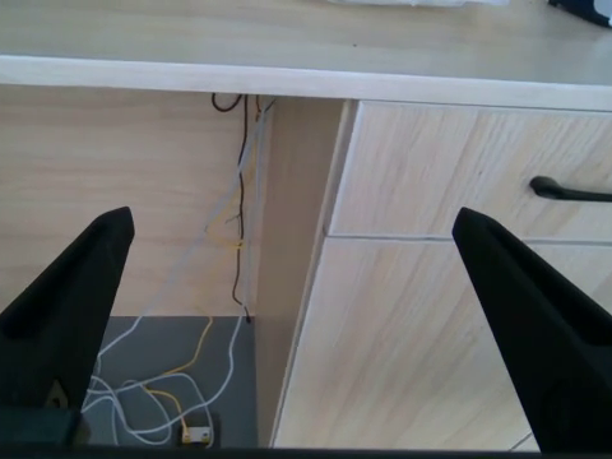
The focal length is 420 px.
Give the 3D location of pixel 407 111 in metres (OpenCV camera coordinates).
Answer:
(0.064, -0.076, 0.279)

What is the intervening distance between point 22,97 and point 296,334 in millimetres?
668

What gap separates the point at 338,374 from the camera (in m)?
0.53

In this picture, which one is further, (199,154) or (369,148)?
(199,154)

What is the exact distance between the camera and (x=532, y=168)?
326 millimetres

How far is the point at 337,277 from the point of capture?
0.39 metres

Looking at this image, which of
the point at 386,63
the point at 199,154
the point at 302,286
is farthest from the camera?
the point at 199,154

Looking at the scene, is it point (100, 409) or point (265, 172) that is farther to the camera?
point (100, 409)

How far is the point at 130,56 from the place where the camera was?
0.796ft

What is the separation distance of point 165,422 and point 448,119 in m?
1.00

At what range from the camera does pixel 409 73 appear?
271mm

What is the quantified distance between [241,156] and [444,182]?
58.0 centimetres

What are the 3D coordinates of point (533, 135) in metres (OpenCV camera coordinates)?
(0.154, -0.064, 0.306)

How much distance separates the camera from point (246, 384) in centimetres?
108.7

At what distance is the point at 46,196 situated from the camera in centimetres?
87.2

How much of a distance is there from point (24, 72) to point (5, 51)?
1.9 cm

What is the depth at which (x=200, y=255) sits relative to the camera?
3.410ft

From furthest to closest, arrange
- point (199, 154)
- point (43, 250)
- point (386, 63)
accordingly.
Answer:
point (43, 250), point (199, 154), point (386, 63)

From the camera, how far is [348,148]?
0.29m

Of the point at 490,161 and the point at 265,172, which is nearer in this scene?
the point at 490,161

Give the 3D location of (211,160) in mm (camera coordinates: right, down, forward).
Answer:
(-196, -142, 854)

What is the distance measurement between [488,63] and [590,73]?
69 mm

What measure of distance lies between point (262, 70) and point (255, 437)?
3.191 ft
